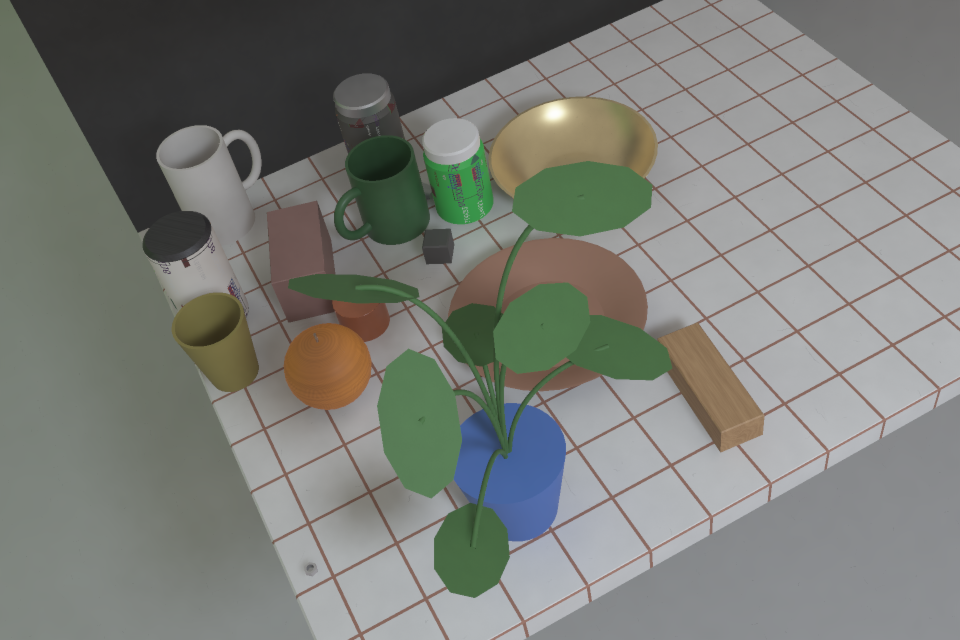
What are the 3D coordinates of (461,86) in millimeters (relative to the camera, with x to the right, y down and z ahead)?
(-26, -324, 1494)

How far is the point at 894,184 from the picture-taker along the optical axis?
1.074m

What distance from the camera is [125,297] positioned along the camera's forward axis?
7.164 feet

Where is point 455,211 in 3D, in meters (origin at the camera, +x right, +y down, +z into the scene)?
(-0.025, -0.112, 1.106)

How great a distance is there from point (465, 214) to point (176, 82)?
0.431 meters

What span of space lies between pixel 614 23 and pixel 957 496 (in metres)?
0.904

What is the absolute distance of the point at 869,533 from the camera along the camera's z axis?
1619mm

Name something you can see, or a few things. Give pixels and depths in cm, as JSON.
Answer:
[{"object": "box", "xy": [299, 257], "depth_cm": 104.6}, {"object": "cup", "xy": [210, 327], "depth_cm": 102.6}]

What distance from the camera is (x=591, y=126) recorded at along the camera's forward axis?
1.173 metres

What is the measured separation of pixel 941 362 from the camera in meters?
0.931

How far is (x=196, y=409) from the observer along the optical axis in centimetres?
196.7

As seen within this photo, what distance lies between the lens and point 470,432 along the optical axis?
0.854m

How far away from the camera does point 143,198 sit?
1.374m

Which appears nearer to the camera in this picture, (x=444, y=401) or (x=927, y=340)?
(x=444, y=401)

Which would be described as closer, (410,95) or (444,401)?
(444,401)

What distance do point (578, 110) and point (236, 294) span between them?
1.374ft

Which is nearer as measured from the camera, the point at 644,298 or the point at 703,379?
the point at 703,379

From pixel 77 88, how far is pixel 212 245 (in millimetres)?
372
